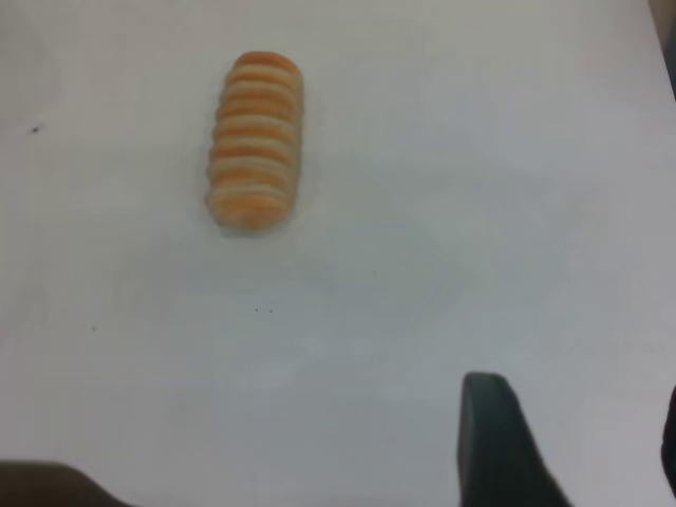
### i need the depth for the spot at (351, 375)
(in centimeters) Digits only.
42.9

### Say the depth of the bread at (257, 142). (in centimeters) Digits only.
45.2

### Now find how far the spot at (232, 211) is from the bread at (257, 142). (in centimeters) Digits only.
5.3

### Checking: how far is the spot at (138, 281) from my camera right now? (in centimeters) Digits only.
45.1

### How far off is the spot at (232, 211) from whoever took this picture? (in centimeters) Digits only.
44.4

